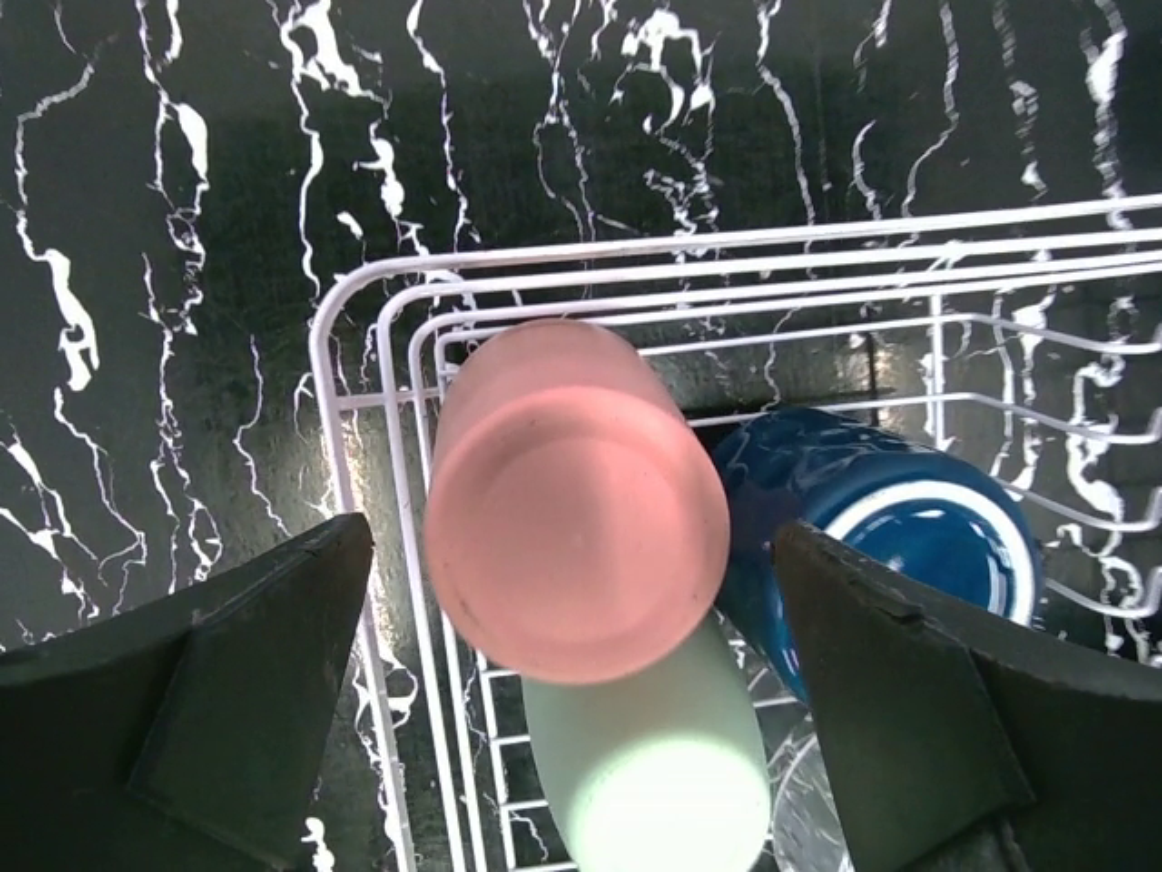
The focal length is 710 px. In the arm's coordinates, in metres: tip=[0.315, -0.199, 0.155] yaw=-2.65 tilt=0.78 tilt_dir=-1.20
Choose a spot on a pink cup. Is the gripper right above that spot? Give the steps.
Pink cup: pixel (578, 522)
Going straight down, the gripper lands at: (574, 534)
Offset right in the image ≈ -0.001 m
Offset up in the image ≈ 0.005 m
Image right, in the arm's axes = (cos(yaw), sin(yaw)) = (cos(-2.65), sin(-2.65)) = (-0.882, -0.472)
Image up, in the arm's axes = (-sin(yaw), cos(yaw)) = (0.472, -0.882)
Move = offset right × image right + offset up × image up = -0.001 × (-0.882, -0.472) + 0.005 × (0.472, -0.882) = (0.003, -0.004) m
Goal = tip + move = (0.315, -0.199) + (0.003, -0.004) = (0.318, -0.203) m
Distance to move = √(0.003² + (-0.004)²) = 0.005 m
Lined up (within 0.02 m)? 0.005 < 0.02, so yes
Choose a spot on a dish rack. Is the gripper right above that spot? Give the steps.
Dish rack: pixel (946, 327)
Going straight down, the gripper lands at: (574, 534)
Offset right in the image ≈ 0.174 m
Offset up in the image ≈ 0.056 m
Image right, in the arm's axes = (cos(yaw), sin(yaw)) = (cos(-2.65), sin(-2.65)) = (-0.882, -0.472)
Image up, in the arm's axes = (-sin(yaw), cos(yaw)) = (0.472, -0.882)
Move = offset right × image right + offset up × image up = 0.174 × (-0.882, -0.472) + 0.056 × (0.472, -0.882) = (-0.127, -0.132) m
Goal = tip + move = (0.315, -0.199) + (-0.127, -0.132) = (0.188, -0.331) m
Distance to move = √((-0.127)² + (-0.132)²) = 0.183 m
Lined up (within 0.02 m)? 0.183 ≥ 0.02, so no
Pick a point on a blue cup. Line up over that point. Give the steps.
Blue cup: pixel (914, 507)
Going straight down, the gripper lands at: (574, 534)
Offset right in the image ≈ 0.095 m
Offset up in the image ≈ -0.001 m
Image right, in the arm's axes = (cos(yaw), sin(yaw)) = (cos(-2.65), sin(-2.65)) = (-0.882, -0.472)
Image up, in the arm's axes = (-sin(yaw), cos(yaw)) = (0.472, -0.882)
Move = offset right × image right + offset up × image up = 0.095 × (-0.882, -0.472) + (-0.001) × (0.472, -0.882) = (-0.084, -0.044) m
Goal = tip + move = (0.315, -0.199) + (-0.084, -0.044) = (0.231, -0.243) m
Distance to move = √((-0.084)² + (-0.044)²) = 0.095 m
Lined up to begin with (within 0.02 m)? 0.095 ≥ 0.02, so no
